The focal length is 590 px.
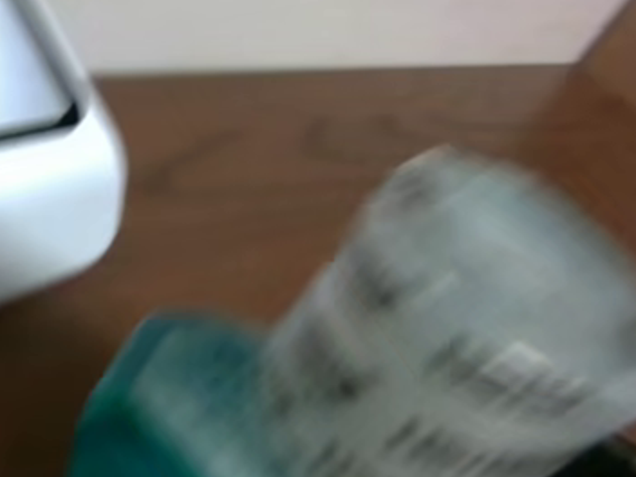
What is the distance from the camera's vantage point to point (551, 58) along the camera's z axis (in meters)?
0.768

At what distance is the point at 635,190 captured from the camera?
578 mm

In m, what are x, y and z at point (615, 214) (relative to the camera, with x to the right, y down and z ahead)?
(0.237, -0.020, 0.524)

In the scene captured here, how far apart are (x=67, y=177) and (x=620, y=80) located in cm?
76.4

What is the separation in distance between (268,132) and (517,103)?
331 mm

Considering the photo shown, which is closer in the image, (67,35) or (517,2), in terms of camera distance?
(67,35)

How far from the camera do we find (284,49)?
460 mm

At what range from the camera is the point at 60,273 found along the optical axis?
0.761 ft

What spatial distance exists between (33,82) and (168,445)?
190mm

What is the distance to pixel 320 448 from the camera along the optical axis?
7.3 centimetres

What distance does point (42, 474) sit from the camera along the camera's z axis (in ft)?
0.605

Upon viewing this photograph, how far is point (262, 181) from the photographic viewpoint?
35.9cm

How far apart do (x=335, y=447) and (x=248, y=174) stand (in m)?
0.298

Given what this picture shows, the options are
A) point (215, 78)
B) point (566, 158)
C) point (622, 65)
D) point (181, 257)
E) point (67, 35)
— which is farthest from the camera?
point (622, 65)

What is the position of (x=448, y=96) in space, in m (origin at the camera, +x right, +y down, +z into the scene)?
(0.118, -0.132, 0.575)

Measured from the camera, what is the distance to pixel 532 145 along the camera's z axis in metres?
0.565

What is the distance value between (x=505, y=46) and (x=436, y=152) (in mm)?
266

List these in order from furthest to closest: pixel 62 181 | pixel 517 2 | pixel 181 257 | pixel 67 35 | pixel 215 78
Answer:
1. pixel 517 2
2. pixel 215 78
3. pixel 67 35
4. pixel 181 257
5. pixel 62 181

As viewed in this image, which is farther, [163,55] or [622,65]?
[622,65]

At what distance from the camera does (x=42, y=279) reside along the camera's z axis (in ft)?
0.729

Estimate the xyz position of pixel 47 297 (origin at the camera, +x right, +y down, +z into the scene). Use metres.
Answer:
(-0.115, 0.025, 0.234)

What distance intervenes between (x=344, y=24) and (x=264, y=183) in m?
0.195
